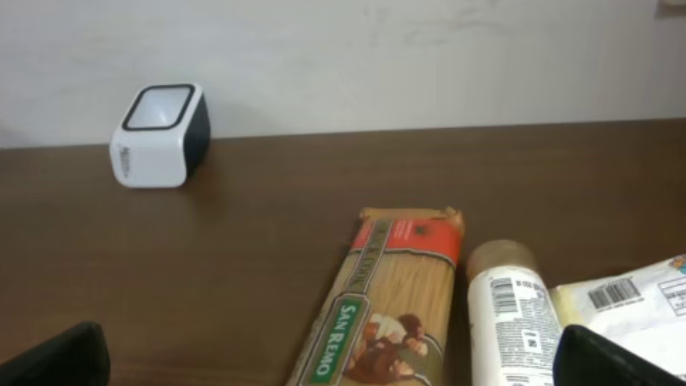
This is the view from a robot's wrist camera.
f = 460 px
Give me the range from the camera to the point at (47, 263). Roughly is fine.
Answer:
17in
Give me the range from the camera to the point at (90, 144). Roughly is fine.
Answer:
26in
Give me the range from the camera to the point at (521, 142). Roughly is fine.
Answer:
22in
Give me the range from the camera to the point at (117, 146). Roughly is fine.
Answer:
20in
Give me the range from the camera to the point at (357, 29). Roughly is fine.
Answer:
22in
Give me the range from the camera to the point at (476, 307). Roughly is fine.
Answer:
11in
